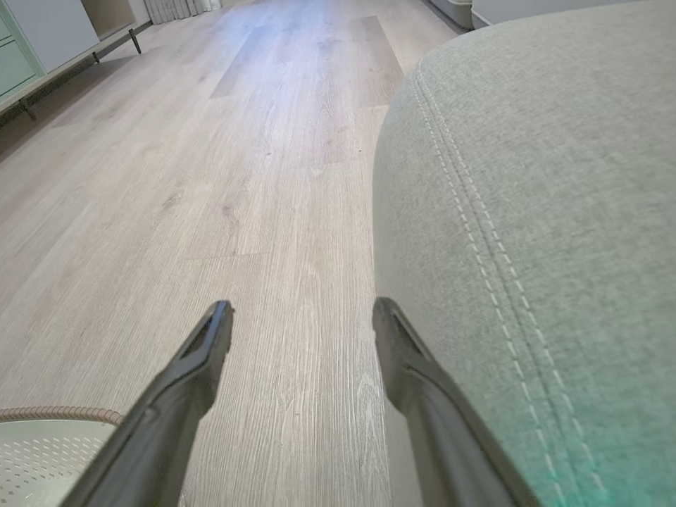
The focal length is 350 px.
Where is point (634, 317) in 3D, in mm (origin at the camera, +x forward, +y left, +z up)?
(100, -79, -17)

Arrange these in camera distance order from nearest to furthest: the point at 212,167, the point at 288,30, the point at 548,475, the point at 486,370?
the point at 548,475 < the point at 486,370 < the point at 212,167 < the point at 288,30

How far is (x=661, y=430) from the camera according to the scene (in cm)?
8.3

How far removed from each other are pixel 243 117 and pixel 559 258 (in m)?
1.178

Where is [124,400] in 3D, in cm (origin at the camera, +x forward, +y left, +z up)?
(46.9, 30.5, -21.2)

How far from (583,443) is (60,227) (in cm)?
104.1

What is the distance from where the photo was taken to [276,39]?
1816 mm

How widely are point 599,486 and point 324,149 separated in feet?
2.942

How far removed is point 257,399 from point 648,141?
45.7 centimetres

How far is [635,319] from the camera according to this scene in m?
0.100

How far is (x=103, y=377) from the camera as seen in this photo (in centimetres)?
49.8

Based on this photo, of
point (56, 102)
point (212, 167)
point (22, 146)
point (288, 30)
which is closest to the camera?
point (212, 167)

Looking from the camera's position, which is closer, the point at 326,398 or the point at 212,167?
the point at 326,398

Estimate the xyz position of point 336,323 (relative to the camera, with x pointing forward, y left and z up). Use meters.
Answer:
(0.534, 0.002, -0.107)

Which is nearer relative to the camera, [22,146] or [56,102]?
[22,146]

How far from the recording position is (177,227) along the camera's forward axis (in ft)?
2.451

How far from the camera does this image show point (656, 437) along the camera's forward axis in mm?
83

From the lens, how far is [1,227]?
843mm

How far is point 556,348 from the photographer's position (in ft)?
0.348

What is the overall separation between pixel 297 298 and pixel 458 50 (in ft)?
1.338

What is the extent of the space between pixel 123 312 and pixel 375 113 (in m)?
0.838

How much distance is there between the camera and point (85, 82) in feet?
5.924

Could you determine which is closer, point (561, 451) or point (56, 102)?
point (561, 451)
